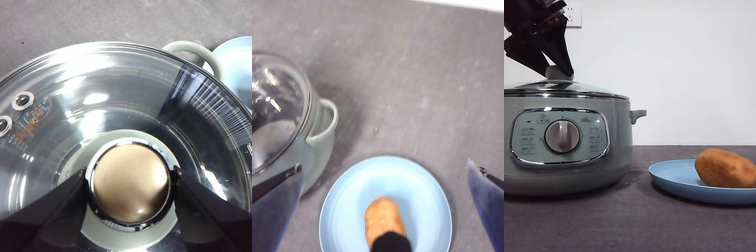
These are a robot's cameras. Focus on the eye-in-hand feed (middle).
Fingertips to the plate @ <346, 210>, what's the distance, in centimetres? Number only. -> 28.5
